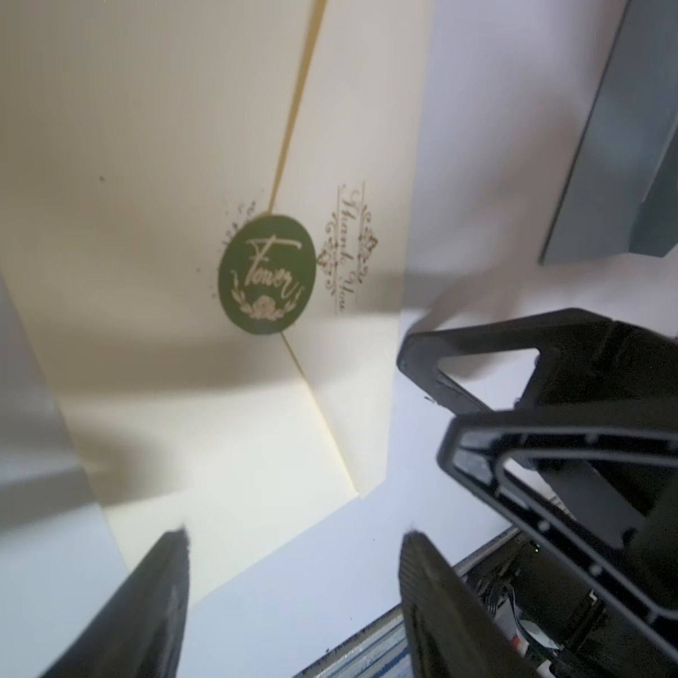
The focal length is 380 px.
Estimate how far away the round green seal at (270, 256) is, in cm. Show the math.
Physical size: about 3.1 cm
Edges: (253, 334), (280, 215)
Apparent size = sqrt((280 - 253)^2 + (334 - 215)^2) = 122 px
Depth = focal length * physical size / apparent size = 380 * 3.1 / 122 = 9.7 cm
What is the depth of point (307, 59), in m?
0.085
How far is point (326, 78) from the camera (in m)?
0.089
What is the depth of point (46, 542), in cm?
9.8
